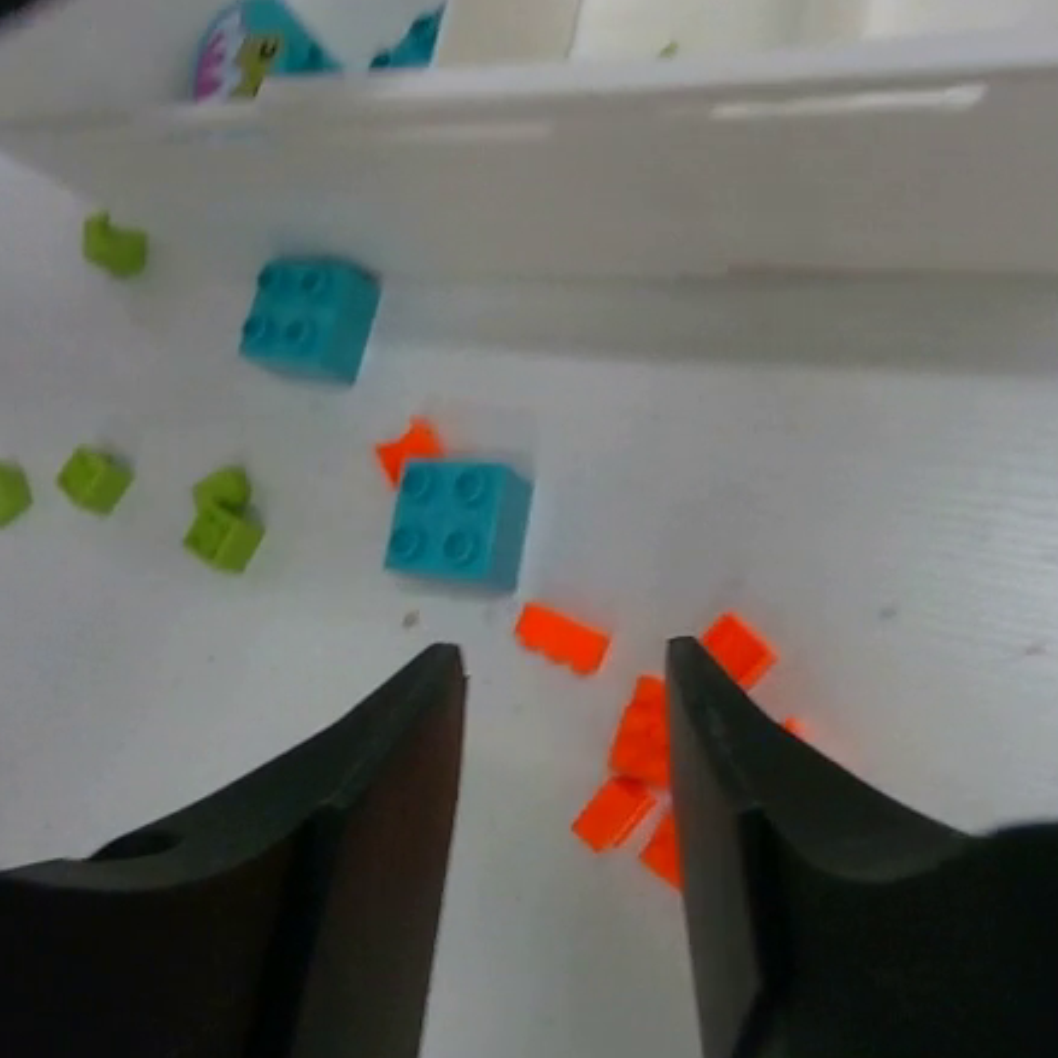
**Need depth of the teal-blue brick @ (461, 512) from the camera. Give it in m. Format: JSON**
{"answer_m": 0.250}

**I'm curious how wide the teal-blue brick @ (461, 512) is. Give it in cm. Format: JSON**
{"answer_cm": 3.5}

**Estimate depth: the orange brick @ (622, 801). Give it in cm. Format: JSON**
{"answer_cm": 22.4}

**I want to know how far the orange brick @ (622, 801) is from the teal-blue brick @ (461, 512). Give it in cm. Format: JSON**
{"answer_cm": 8.4}

